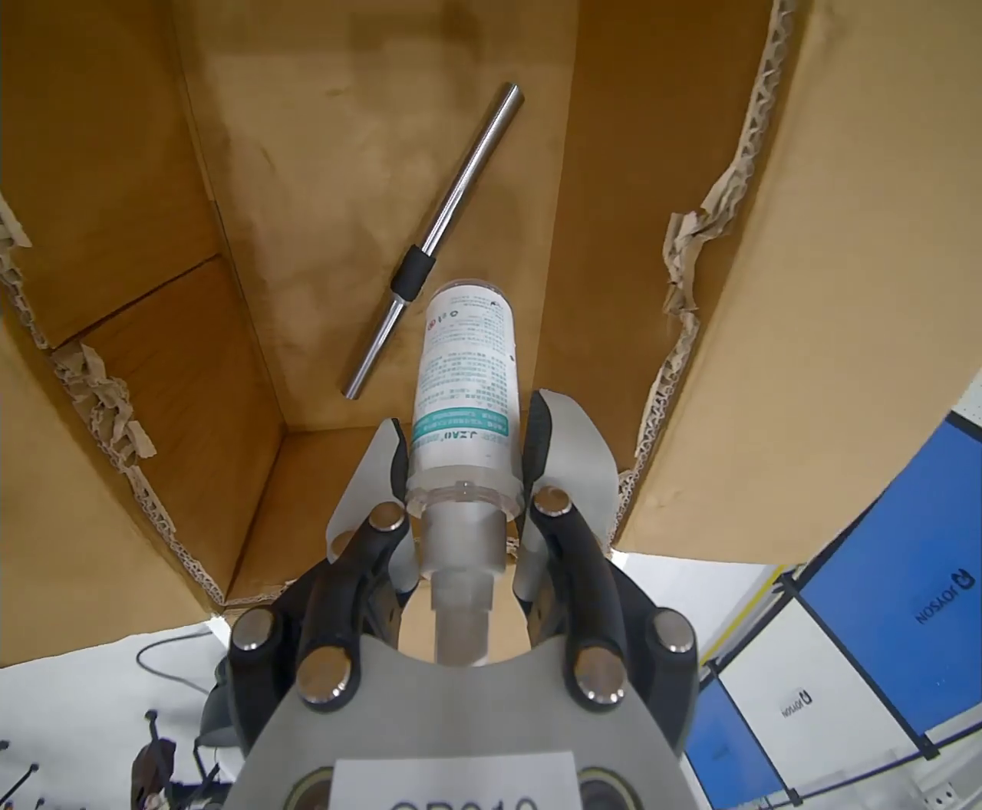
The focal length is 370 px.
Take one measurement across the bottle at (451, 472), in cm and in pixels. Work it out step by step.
Actual size ≈ 3.0 cm
Endpoints: (410, 472), (520, 472)
Apparent size = 520 − 410 = 110 px
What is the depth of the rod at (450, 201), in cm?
24.6
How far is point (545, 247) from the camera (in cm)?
26.7
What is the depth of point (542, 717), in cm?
5.5
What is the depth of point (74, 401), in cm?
11.7
